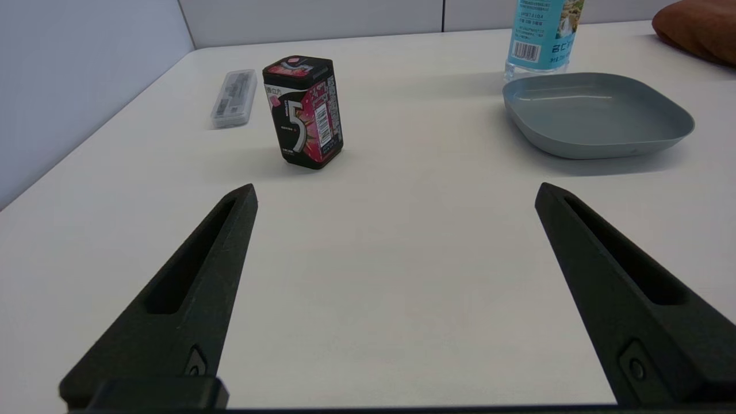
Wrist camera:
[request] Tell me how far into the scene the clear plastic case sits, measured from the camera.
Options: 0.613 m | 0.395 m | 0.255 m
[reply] 0.395 m
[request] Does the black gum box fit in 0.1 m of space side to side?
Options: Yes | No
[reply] Yes
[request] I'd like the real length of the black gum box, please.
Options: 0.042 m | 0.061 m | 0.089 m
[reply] 0.089 m
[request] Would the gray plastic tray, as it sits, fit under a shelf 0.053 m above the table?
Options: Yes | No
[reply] Yes
